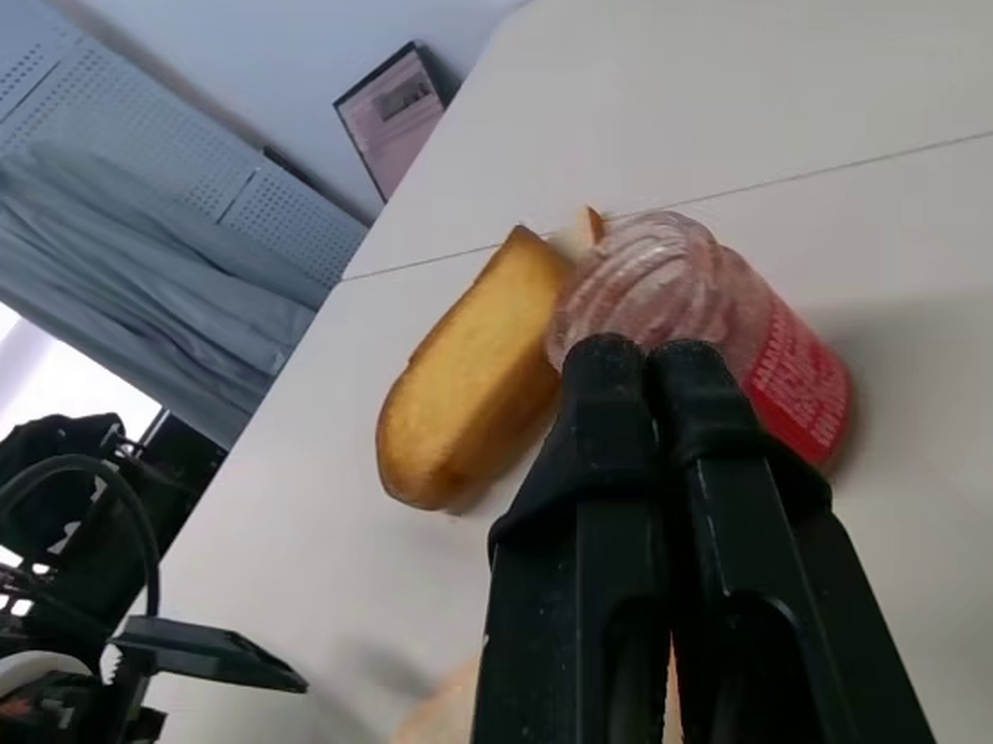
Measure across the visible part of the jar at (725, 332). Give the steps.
Actual size ≈ 9.0 cm
Edge pixels: (572, 273), (850, 380)
Size in the image = √((850 − 572)² + (380 − 273)²) = 298 px
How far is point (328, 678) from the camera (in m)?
0.34
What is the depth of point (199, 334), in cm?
138.9
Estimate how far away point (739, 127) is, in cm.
35.8
